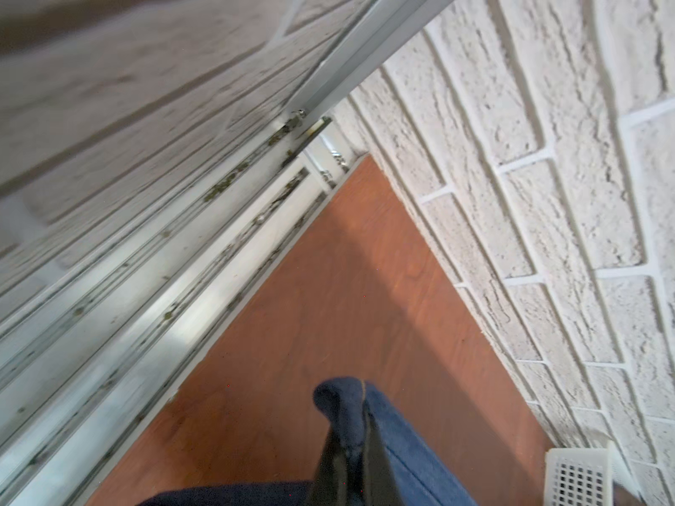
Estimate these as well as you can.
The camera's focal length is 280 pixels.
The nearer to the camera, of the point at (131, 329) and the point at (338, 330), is the point at (131, 329).
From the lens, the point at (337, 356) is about 26.7 cm away.
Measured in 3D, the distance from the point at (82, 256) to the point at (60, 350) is 6.0 cm.
